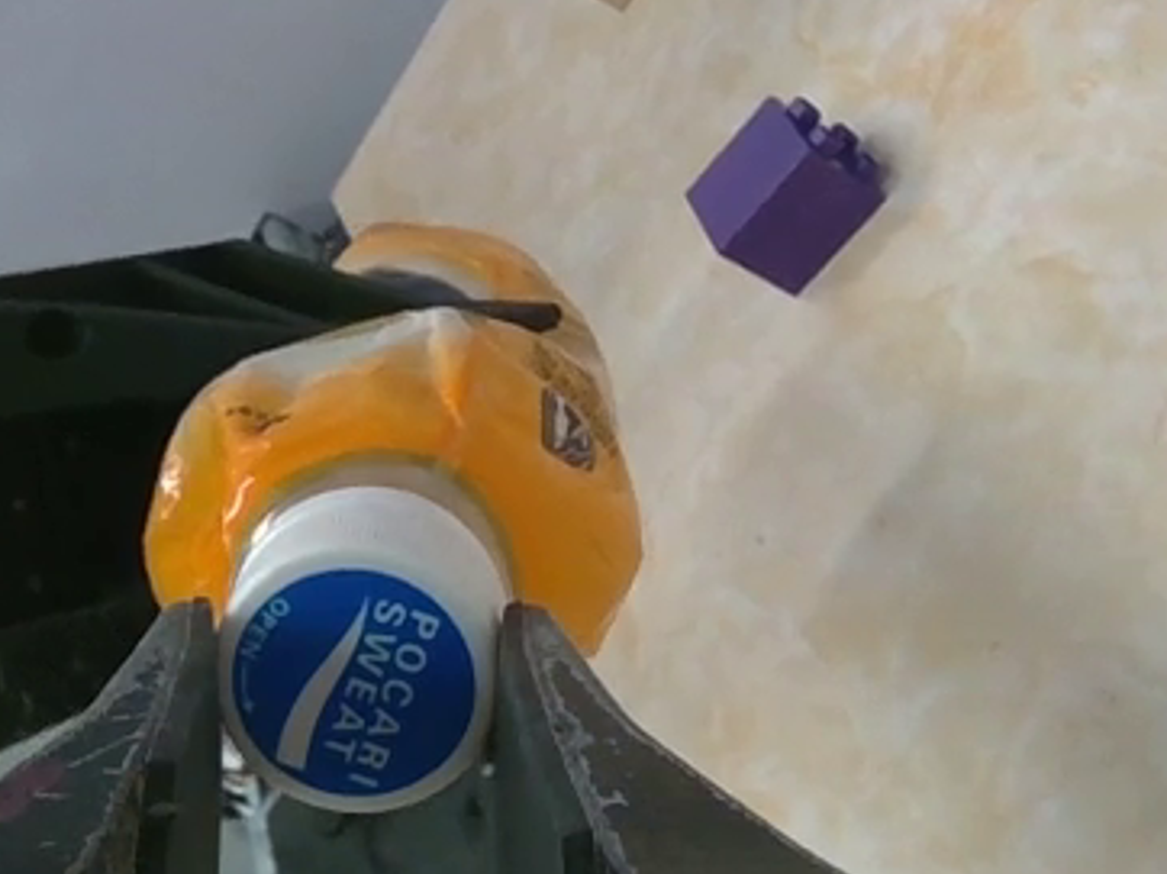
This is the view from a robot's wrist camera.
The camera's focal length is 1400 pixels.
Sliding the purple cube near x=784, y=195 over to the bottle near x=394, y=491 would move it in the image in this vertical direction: down.
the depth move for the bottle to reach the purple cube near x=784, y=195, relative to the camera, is farther
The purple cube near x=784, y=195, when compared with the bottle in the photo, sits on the right.
